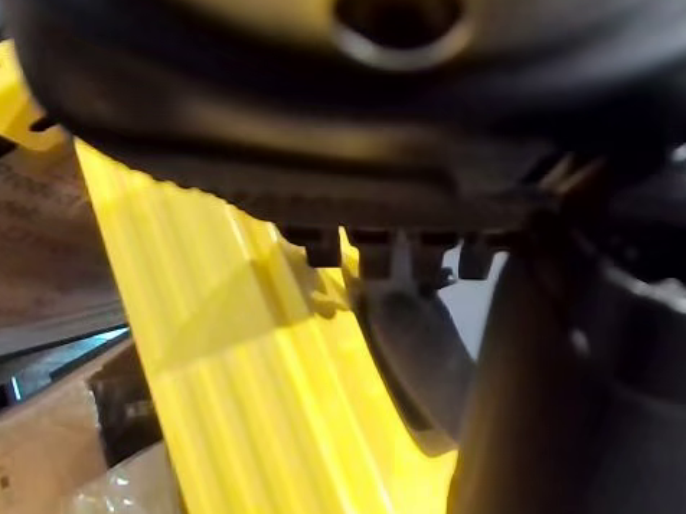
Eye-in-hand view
deeper of the spot at pixel 294,154 and the spot at pixel 25,474: the spot at pixel 25,474
the spot at pixel 395,314 observed depth: 17.4 cm
the spot at pixel 329,508 range from camera: 11.2 cm
the spot at pixel 407,321 distance to camera: 17.4 cm
the spot at pixel 128,487 camera depth: 27.0 cm
